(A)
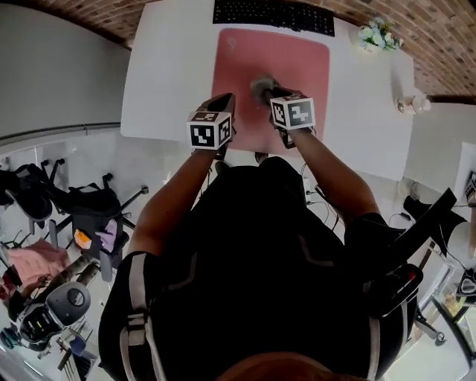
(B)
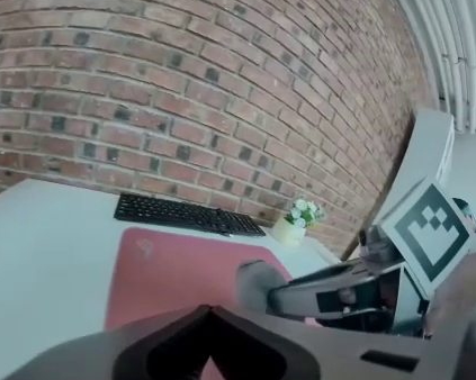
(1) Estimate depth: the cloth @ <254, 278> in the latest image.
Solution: 6.3 inches.
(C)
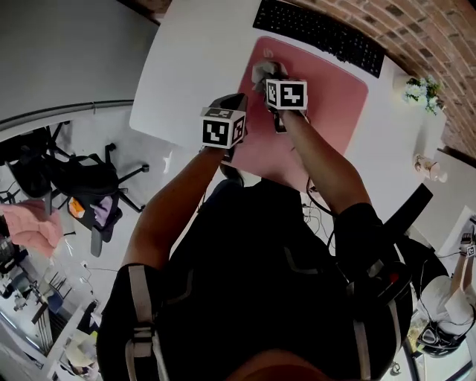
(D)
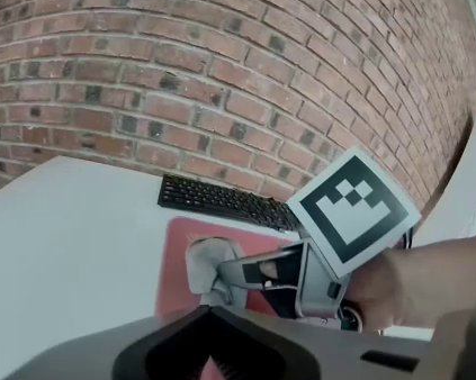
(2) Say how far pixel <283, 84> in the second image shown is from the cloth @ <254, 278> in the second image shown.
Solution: It comes to 23.6 inches.
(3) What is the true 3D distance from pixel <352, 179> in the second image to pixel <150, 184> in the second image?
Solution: Close to 39.0 inches.
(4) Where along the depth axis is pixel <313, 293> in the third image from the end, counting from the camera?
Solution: Close to 5.0 inches.
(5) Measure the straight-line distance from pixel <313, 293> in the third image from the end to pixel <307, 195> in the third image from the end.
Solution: Around 27.2 inches, point to point.
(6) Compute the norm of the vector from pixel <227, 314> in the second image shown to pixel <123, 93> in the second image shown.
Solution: Estimated: 20.2 inches.
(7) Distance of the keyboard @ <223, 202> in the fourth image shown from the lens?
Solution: Maybe 14.6 inches.
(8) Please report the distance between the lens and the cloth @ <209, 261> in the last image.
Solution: 7.5 inches.
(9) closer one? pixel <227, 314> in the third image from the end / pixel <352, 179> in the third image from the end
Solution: Looks like pixel <227, 314> in the third image from the end.
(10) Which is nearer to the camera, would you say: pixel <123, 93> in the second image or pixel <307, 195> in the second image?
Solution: It's pixel <123, 93> in the second image.
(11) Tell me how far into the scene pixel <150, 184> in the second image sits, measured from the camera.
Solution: Pixel <150, 184> in the second image sits about 18.2 inches away.
